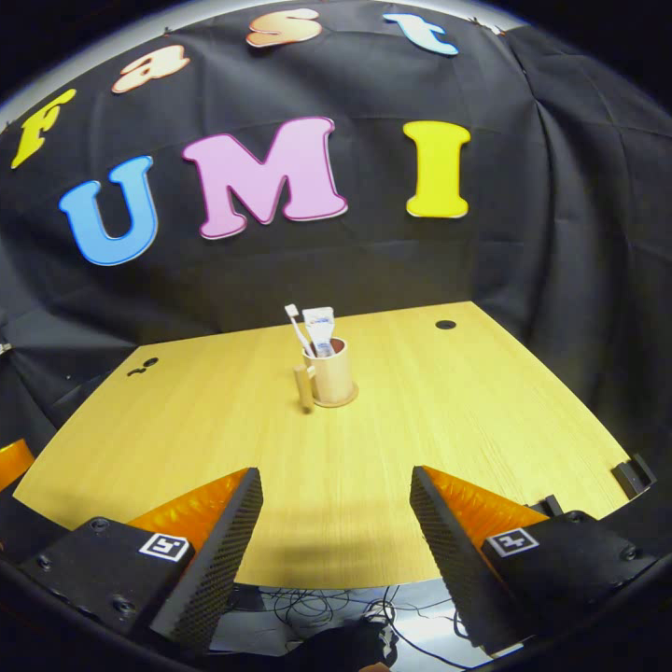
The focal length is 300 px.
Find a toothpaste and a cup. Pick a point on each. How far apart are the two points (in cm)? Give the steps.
Toothpaste: at (323, 343), depth: about 47.7 cm
Cup: at (327, 388), depth: about 50.9 cm
Offset in the image plane: about 8.7 cm
Depth offset = 50.9 - 47.7 = 3.2 cm
Total distance = sqrt(offset in the image plane^2 + depth offset^2) = sqrt(8.7^2 + 3.2^2) = 9.3 cm
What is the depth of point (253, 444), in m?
0.455
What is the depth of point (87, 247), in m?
0.587
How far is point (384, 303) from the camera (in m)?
0.837
